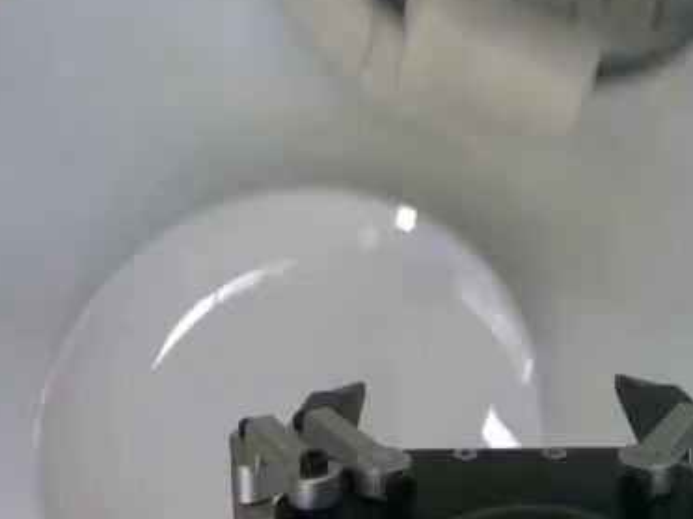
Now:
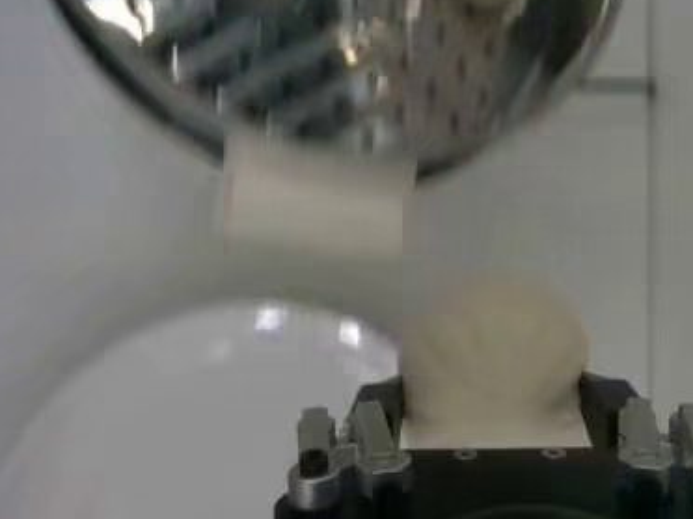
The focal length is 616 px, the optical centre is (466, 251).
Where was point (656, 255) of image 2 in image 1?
out of view
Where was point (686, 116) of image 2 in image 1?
out of view
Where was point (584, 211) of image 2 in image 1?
out of view
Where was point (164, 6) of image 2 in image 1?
out of view
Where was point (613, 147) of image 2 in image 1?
out of view
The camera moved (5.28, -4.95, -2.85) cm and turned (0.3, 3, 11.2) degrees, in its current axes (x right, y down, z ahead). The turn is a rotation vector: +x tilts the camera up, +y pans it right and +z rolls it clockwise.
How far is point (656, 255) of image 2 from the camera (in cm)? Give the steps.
In image 1: out of view, so can't triangulate
Estimated depth: about 56.9 cm
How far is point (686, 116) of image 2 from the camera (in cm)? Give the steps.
In image 1: out of view, so can't triangulate
Estimated depth: about 59.2 cm
